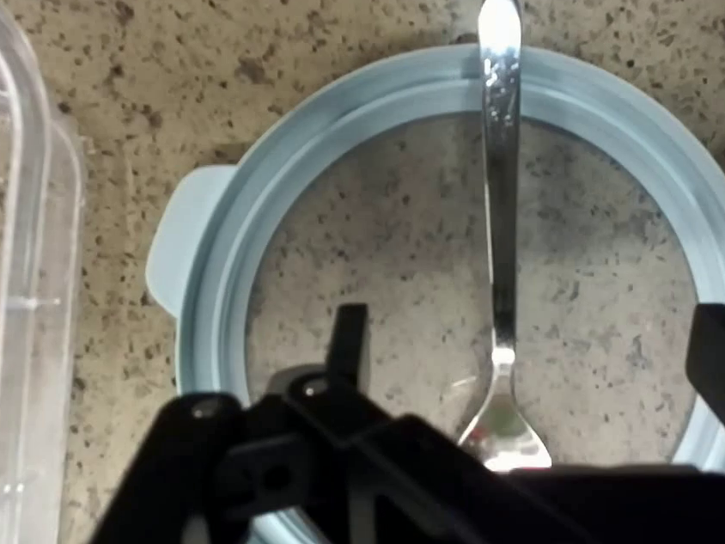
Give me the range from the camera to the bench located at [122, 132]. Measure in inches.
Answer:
7.8 in
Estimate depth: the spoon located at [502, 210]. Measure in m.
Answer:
0.203 m
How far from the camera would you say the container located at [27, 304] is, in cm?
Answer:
19.6 cm
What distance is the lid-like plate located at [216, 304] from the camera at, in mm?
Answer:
194 mm
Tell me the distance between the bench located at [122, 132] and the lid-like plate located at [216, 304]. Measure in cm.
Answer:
6.0 cm
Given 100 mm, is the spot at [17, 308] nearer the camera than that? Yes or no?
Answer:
no
